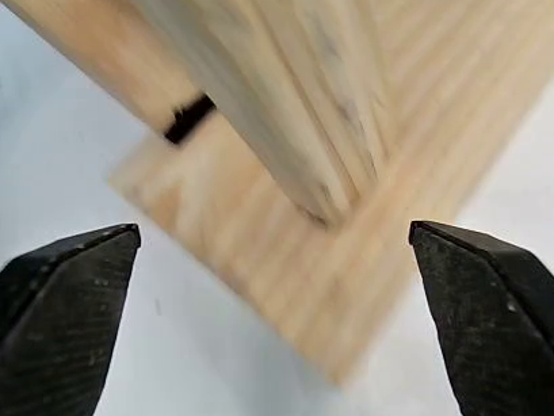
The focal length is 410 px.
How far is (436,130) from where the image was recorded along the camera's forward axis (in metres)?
0.17

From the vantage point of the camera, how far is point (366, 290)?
14.2 centimetres

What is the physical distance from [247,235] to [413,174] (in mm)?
72

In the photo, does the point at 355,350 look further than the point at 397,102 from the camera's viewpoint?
No

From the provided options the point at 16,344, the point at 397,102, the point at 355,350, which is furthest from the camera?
the point at 397,102

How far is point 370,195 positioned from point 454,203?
0.099 ft

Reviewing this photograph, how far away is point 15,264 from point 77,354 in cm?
1.8

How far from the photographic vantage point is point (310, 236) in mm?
163

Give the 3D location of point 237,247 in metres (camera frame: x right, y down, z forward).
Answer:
(-0.017, 0.017, 0.175)

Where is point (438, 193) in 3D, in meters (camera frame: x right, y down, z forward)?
(0.059, -0.005, 0.153)

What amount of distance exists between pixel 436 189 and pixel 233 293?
8.7 cm

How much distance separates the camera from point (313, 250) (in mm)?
159

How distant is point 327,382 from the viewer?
0.433 ft

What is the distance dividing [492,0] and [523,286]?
0.18 meters

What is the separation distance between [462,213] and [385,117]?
0.149ft

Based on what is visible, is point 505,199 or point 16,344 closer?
point 16,344

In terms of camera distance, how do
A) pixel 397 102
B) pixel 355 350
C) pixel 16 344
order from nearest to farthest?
pixel 16 344 → pixel 355 350 → pixel 397 102

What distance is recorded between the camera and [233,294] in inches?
6.39

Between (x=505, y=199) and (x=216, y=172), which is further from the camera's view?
(x=216, y=172)

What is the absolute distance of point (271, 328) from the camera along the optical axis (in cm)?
14.8

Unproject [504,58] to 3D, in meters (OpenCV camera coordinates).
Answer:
(0.094, -0.062, 0.176)

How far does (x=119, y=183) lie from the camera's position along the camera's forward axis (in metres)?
0.24

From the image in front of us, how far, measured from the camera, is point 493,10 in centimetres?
19.4
